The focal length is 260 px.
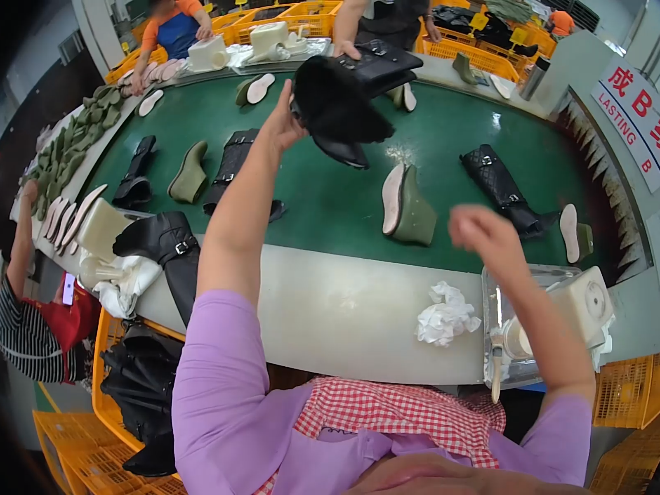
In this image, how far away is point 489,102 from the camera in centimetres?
90.8

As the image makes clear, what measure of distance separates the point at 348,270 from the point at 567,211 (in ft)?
2.47

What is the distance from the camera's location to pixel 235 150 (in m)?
0.68

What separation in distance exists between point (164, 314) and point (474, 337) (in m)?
0.70

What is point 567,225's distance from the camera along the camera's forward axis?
54.8 centimetres

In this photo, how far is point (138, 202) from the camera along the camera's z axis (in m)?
0.71

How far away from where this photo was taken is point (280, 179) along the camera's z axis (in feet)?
2.30

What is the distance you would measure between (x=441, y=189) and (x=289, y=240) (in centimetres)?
42.2

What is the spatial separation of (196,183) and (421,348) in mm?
734

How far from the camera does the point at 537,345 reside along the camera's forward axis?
24.4cm

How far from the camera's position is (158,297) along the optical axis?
1.714 ft

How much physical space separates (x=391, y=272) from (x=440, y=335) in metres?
0.17

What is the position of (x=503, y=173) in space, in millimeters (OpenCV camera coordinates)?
(508, -221, 602)

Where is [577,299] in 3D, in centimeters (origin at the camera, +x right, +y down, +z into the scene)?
(45.8, 10.1, 29.7)

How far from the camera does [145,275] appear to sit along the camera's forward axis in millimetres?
504

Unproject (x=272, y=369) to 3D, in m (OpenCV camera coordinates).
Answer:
(-0.157, 0.318, 0.601)

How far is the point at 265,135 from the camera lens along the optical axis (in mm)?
401

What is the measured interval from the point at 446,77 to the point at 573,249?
89.7 cm
